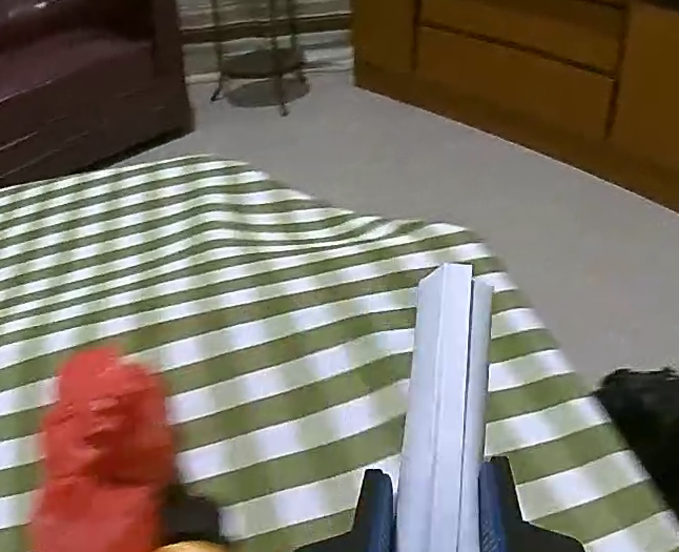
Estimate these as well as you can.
Between the crumpled red plastic bag at pixel (105, 485) and the flat white folded packet at pixel (449, 453), how far is it?
Straight line: 0.110 metres.
Compare the depth of the wooden cabinet at pixel (583, 54) and the crumpled red plastic bag at pixel (105, 485). Which is farther?
Farther: the wooden cabinet
How much distance separates the camera from the flat white folded packet at pixel (449, 453)?
Maybe 0.118 metres.
Which is closer: point (398, 186), point (414, 61)?
Pretty sure it's point (398, 186).
What depth does the camera see point (243, 269) at?
The depth is 0.315 metres.
Depth estimate for point (526, 29), please.
I'd say 1.552 metres.
How far is it from point (83, 334) over to the wooden cabinet at pixel (583, 54)?
1.486 metres or so.
